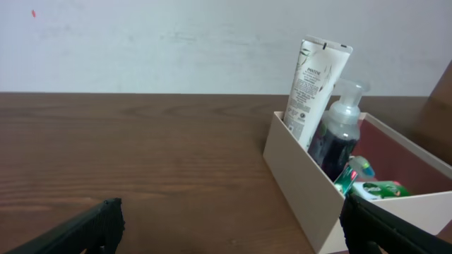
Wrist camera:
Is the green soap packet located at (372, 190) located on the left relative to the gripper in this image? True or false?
false
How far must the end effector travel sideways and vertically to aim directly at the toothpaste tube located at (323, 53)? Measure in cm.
12.3 to the right, 2.8 up
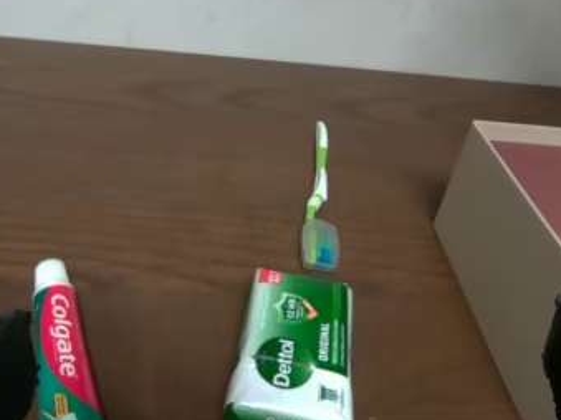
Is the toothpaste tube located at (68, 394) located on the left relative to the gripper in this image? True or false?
true
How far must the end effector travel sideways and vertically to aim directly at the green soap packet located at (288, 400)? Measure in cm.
0.4 to the right, 13.4 down
